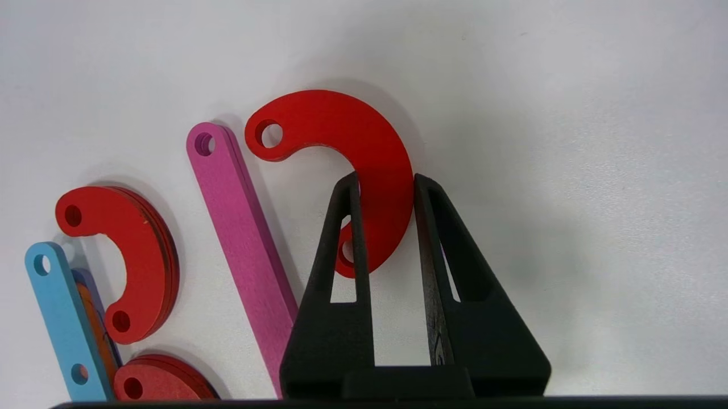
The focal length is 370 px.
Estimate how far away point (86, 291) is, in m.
0.164
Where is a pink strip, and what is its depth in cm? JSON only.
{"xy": [218, 165], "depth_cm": 14.0}
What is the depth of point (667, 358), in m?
0.108
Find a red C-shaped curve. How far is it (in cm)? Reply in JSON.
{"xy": [325, 118], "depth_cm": 12.1}
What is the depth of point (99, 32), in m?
0.160
